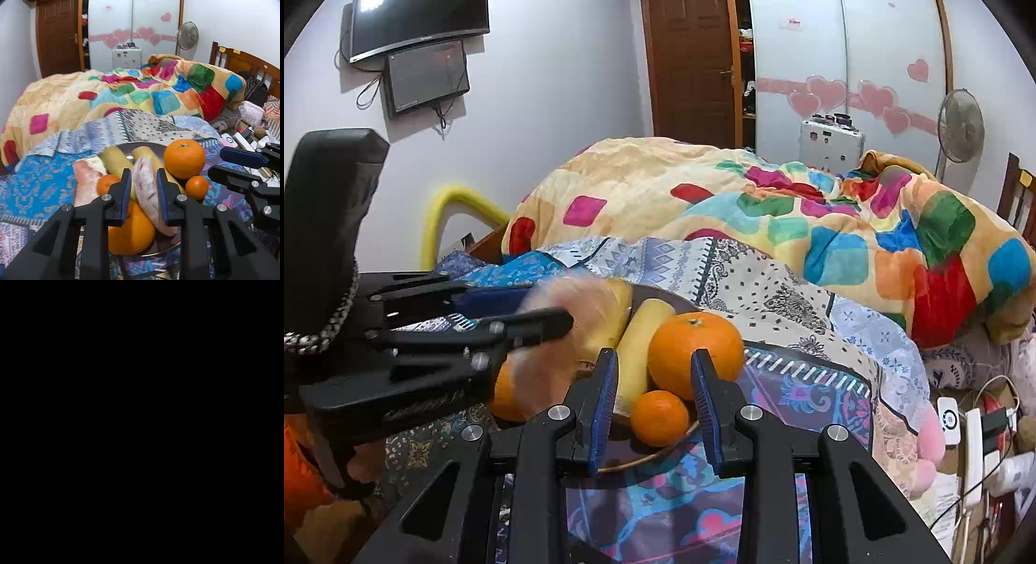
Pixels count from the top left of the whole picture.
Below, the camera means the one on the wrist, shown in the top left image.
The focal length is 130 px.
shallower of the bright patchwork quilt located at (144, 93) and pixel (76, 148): Pixel (76, 148).
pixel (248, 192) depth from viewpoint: 7.1 cm.
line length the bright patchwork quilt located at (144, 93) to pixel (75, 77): 50.5 cm.
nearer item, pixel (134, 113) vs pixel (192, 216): Pixel (192, 216).
